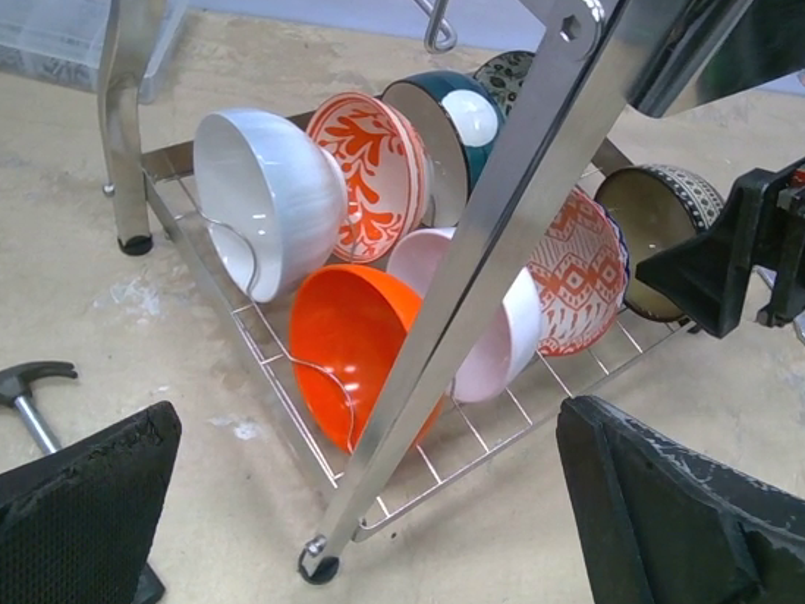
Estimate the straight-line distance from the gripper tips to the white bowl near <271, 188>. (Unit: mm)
224 millimetres from the fingertips.
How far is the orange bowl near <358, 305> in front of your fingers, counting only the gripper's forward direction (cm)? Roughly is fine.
Roughly 16 centimetres.
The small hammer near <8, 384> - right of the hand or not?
no
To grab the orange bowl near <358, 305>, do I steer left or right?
Easy: left.
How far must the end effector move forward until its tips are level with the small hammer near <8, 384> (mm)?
About 132 millimetres, forward only.
